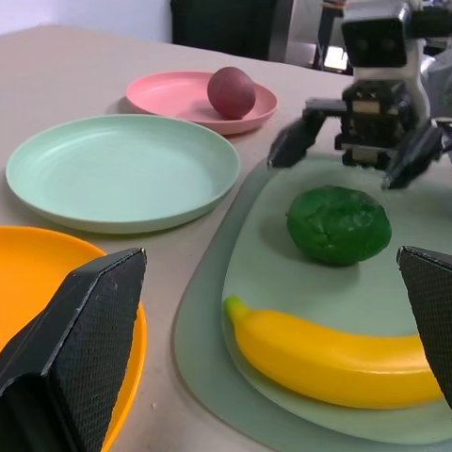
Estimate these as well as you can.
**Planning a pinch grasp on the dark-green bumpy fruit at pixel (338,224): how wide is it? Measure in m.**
0.06 m

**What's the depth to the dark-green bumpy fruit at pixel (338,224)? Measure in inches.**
9 in

